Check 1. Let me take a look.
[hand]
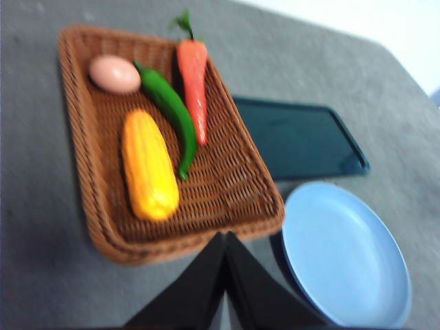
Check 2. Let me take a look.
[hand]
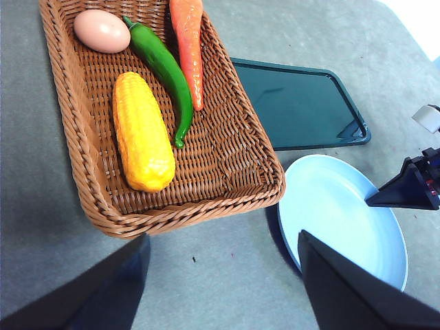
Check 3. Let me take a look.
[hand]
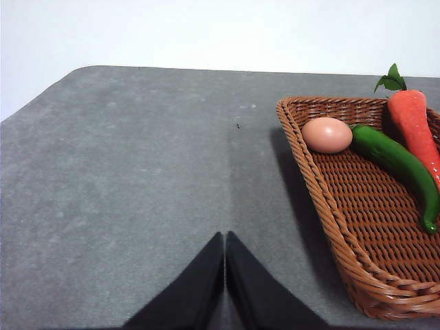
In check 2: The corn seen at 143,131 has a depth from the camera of 11.4 in.
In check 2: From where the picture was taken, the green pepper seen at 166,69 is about 15.0 in away.
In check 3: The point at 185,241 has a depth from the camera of 11.5 in.
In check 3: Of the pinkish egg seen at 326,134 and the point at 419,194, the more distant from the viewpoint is the pinkish egg seen at 326,134.
